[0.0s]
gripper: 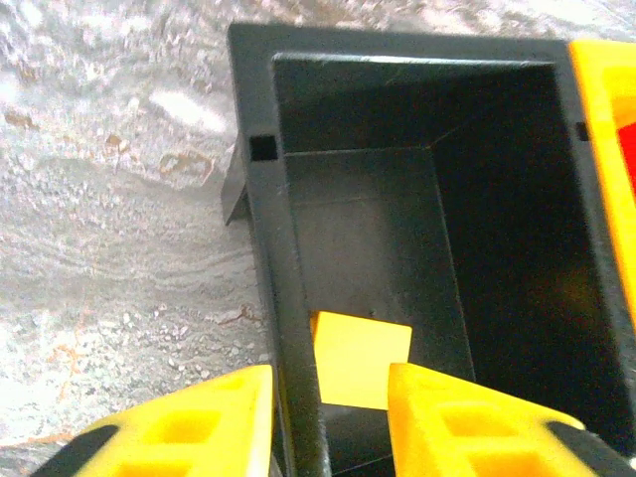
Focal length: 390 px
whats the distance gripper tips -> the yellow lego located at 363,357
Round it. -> 0.05 m
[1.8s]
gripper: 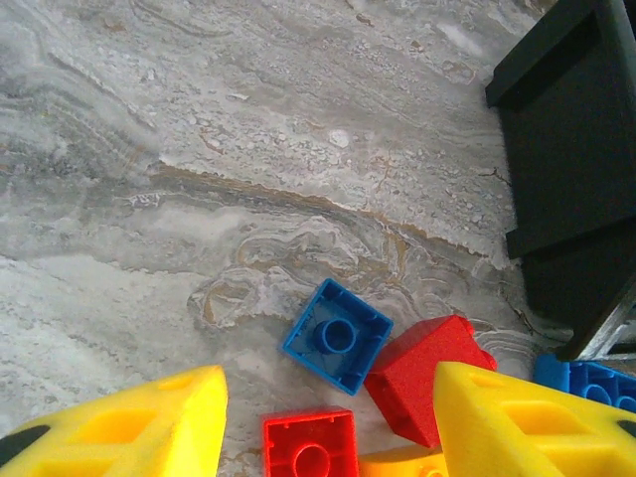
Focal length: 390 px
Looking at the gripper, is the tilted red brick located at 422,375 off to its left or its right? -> right
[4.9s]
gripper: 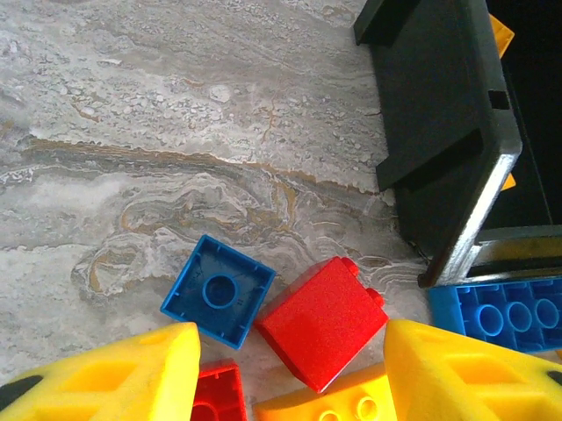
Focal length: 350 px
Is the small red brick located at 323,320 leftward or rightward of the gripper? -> right
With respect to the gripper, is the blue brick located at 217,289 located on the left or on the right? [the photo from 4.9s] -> left
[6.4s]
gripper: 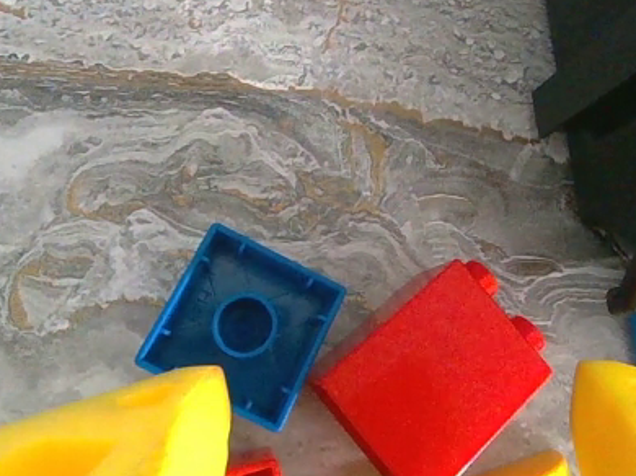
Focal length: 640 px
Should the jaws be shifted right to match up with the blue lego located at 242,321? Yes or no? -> no
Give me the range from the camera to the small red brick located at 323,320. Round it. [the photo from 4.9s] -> 0.13 m
